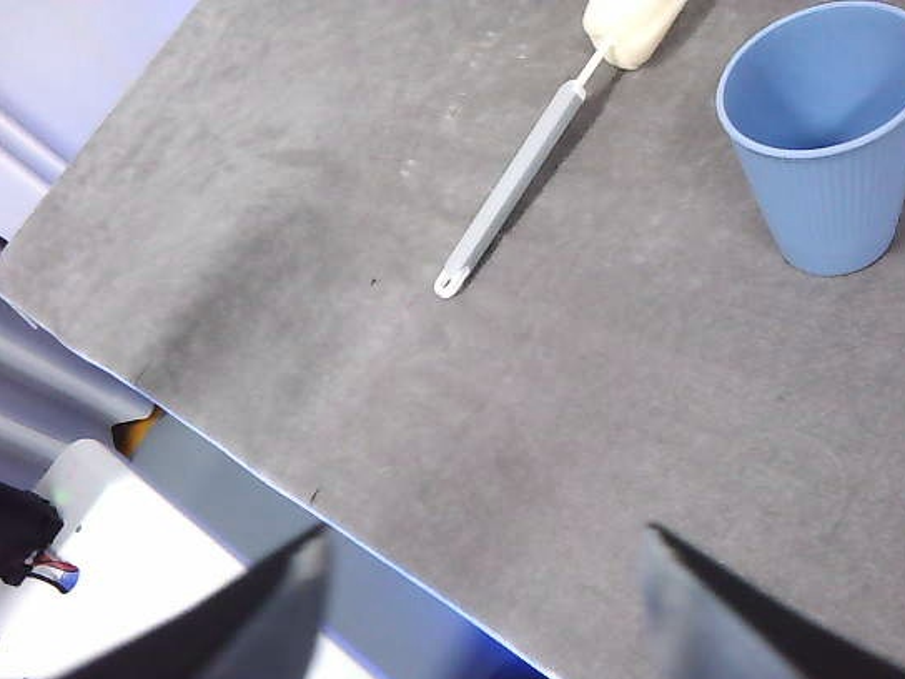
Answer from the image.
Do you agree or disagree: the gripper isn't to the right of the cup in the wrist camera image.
agree

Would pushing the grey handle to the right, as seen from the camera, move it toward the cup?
yes

